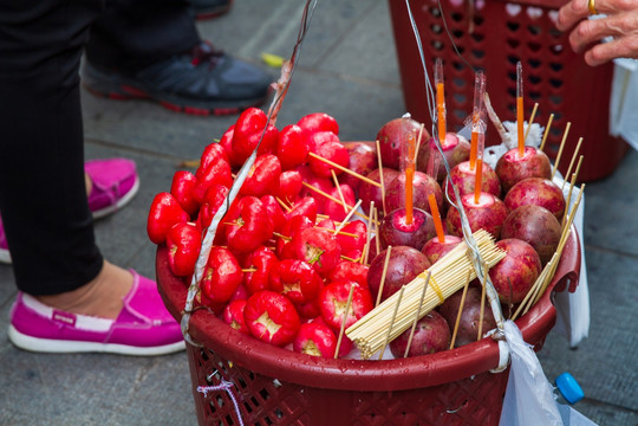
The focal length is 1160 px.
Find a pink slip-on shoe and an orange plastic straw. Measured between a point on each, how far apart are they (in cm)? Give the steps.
Pink slip-on shoe: pixel (98, 331), depth ≈ 168.1 cm
Orange plastic straw: pixel (476, 115), depth ≈ 130.0 cm
Difference across the image ≈ 57.2 cm
Depth difference = 168.1 − 130.0 = 38.1 cm
Total distance = √(difference across the image² + depth difference²) = √(57.2² + 38.1²) = 68.7 cm
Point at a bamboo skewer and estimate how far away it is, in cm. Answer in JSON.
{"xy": [438, 282], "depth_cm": 121.1}
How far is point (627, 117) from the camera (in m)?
1.81
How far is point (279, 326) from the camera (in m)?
1.20
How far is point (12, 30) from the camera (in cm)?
139.3
